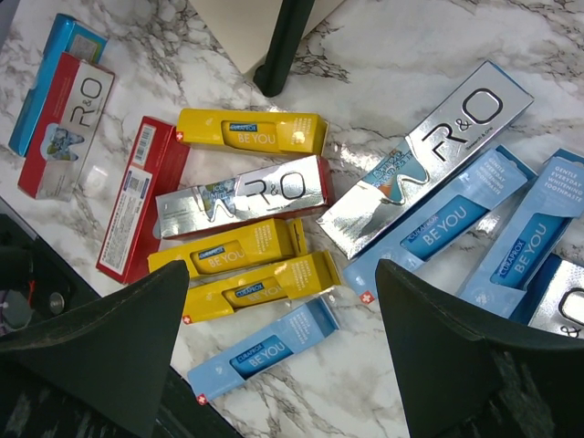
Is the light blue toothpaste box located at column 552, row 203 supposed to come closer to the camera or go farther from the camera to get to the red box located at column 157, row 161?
farther
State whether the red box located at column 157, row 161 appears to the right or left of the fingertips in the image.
left
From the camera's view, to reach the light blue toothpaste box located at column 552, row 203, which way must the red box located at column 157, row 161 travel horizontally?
right
